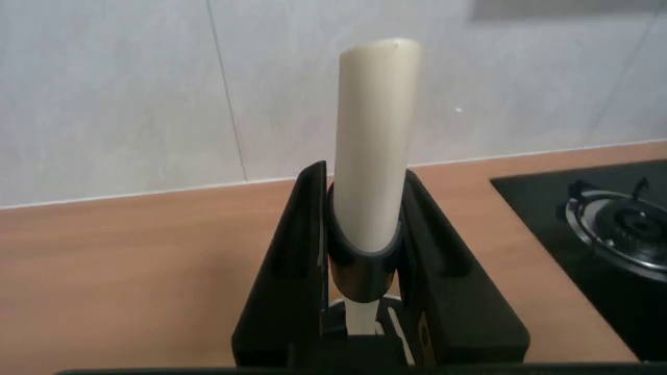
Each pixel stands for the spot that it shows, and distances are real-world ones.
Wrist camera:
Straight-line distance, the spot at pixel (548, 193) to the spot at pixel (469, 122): 203 mm.
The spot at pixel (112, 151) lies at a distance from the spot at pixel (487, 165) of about 733 mm.
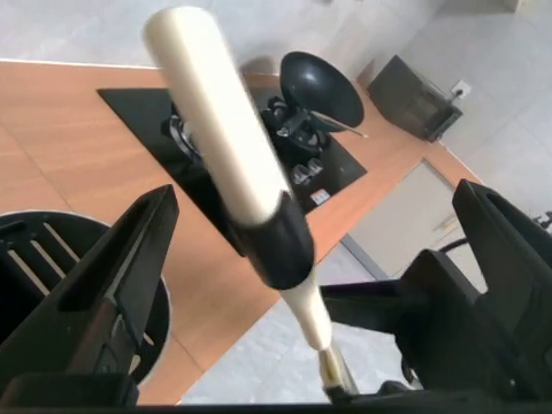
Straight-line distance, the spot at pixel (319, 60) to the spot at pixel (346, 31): 364 mm.
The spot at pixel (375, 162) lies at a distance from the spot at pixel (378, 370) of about 1107 mm.
